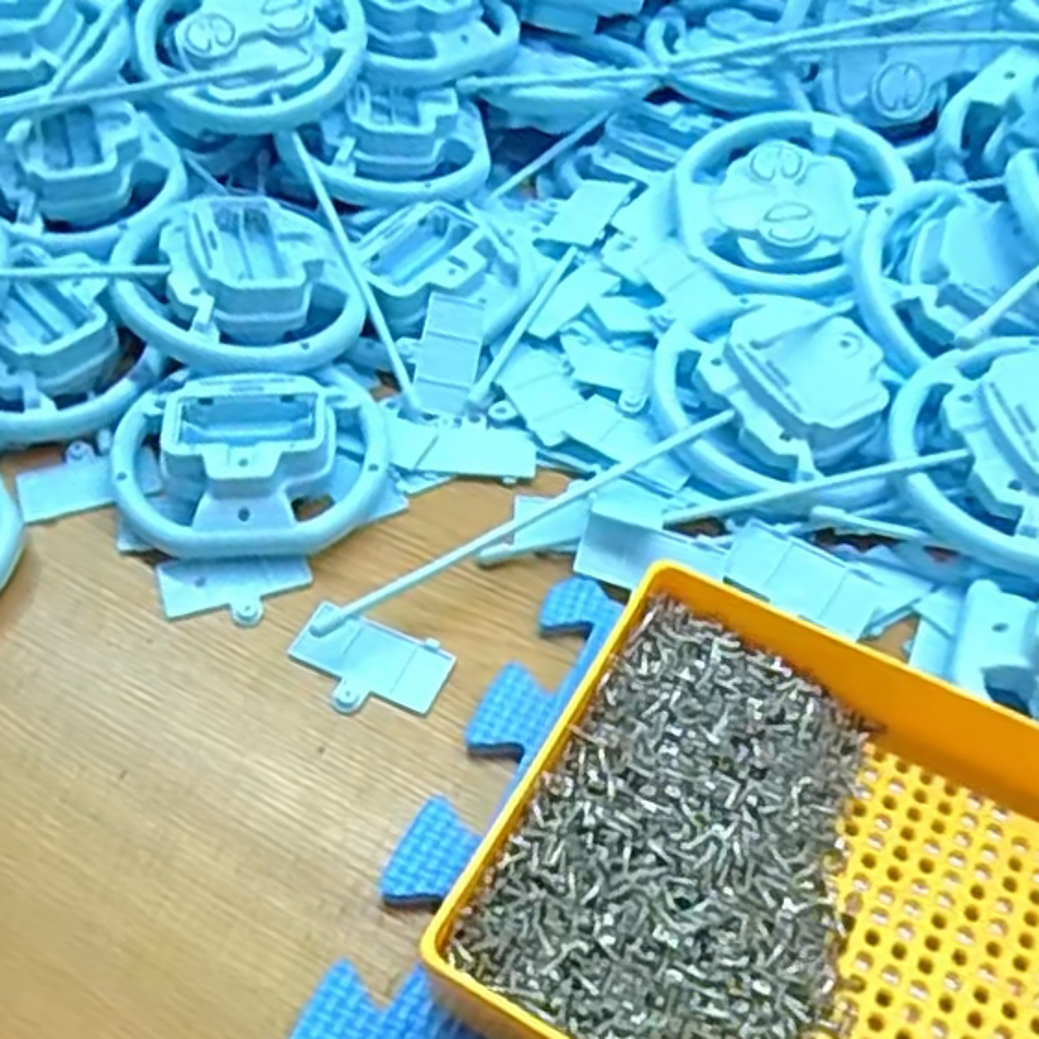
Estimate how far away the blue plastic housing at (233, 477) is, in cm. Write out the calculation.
Endpoints: (109, 470), (391, 463)
Actual span ~ 10.8 cm
Apparent span = sqrt((391 - 109)**2 + (470 - 463)**2) = 282 px
Focal length ~ 1090 px
Depth = focal length * actual span / apparent span = 1090 * 10.8 / 282 = 41.7 cm
